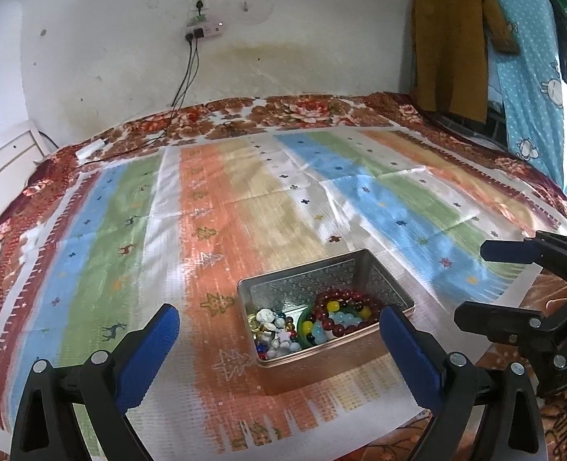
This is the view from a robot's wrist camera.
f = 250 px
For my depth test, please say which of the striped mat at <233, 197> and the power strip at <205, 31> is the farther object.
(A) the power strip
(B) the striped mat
A

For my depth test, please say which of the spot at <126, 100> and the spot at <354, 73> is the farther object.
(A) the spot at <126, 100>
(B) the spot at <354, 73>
B

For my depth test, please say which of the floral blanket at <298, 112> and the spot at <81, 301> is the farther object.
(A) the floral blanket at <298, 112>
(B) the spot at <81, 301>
A

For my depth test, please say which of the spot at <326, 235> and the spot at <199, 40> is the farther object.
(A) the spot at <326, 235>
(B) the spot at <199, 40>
B

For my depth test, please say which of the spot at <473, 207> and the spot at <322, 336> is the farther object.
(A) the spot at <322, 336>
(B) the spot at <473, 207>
B

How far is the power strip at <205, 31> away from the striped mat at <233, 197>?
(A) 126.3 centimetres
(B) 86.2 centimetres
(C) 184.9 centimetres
B

